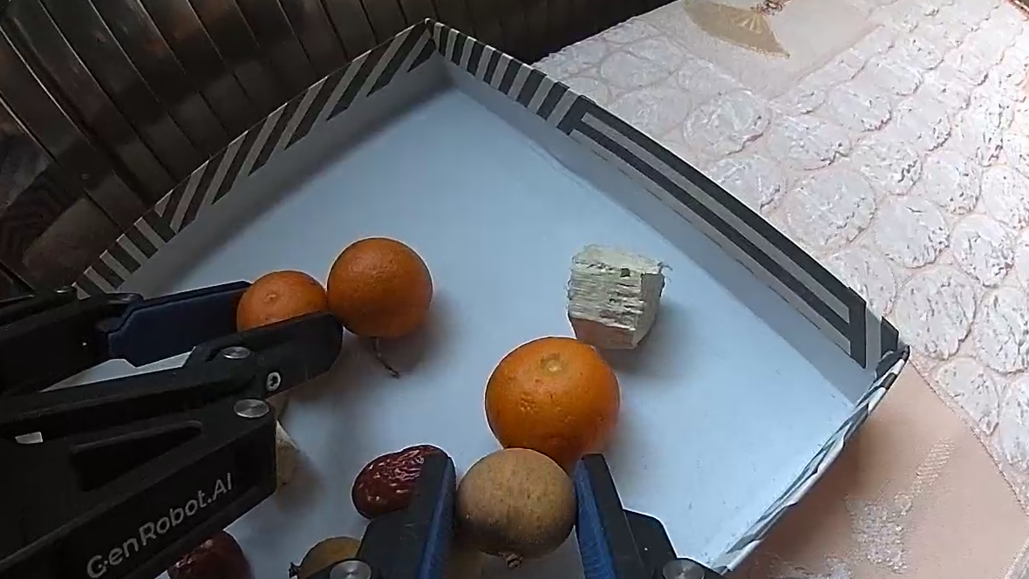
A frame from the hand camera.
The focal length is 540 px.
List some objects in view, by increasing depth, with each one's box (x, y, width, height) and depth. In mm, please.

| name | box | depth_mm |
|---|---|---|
| dried red date | [351, 445, 95, 74] | 133 |
| white block | [568, 245, 96, 105] | 139 |

